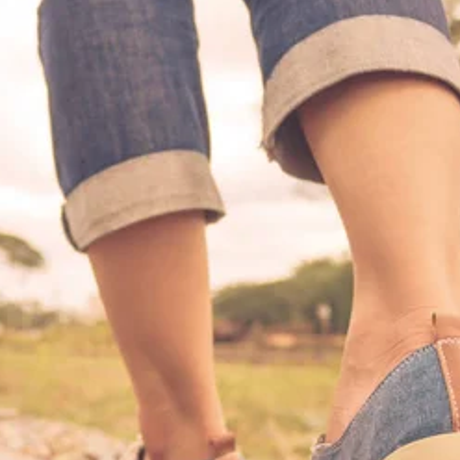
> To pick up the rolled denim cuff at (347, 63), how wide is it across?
approximately 12.5 cm
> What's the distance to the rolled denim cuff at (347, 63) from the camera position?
approximately 70.0 cm
